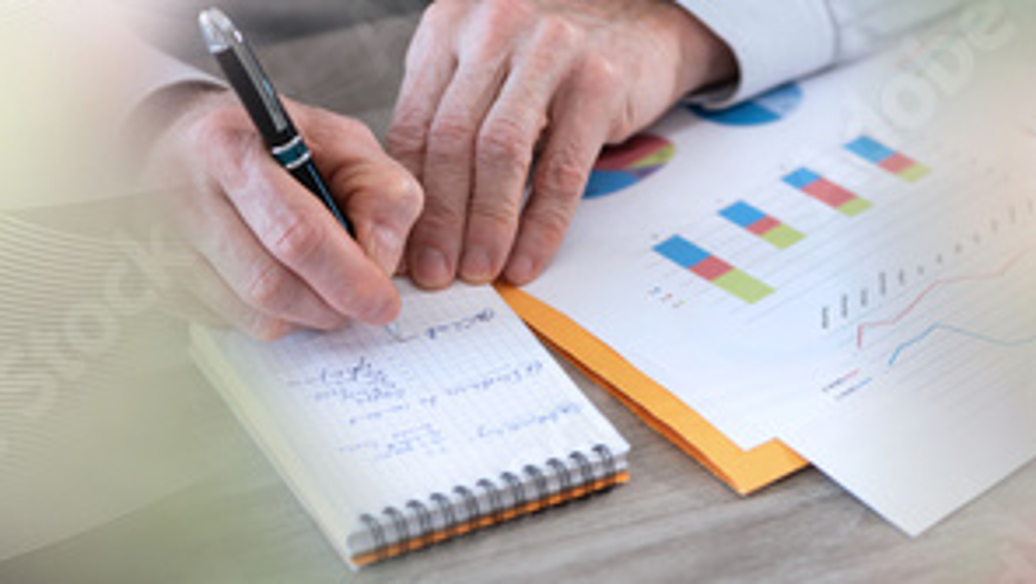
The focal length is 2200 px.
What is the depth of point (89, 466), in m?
0.891
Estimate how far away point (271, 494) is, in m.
0.883
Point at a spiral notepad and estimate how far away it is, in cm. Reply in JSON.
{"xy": [418, 421], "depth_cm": 90.6}
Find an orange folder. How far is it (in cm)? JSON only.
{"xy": [656, 400], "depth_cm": 93.0}
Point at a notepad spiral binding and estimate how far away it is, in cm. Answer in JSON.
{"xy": [488, 505], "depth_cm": 86.3}
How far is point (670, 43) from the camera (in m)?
1.145
